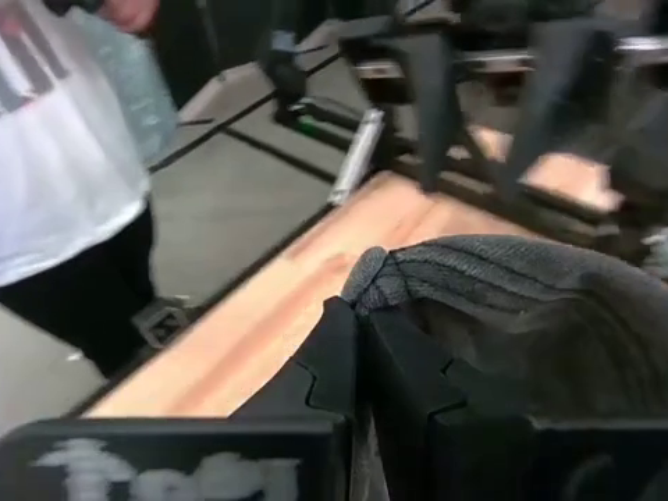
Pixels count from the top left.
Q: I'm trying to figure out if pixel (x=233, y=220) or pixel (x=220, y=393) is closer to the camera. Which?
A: Pixel (x=220, y=393).
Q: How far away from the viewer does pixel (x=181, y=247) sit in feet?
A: 6.2 ft.
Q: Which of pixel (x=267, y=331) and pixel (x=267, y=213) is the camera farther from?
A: Pixel (x=267, y=213).
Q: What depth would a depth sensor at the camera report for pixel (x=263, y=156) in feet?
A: 7.4 ft.
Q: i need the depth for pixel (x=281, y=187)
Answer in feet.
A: 6.8 ft.
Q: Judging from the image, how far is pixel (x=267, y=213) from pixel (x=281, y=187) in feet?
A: 0.6 ft.
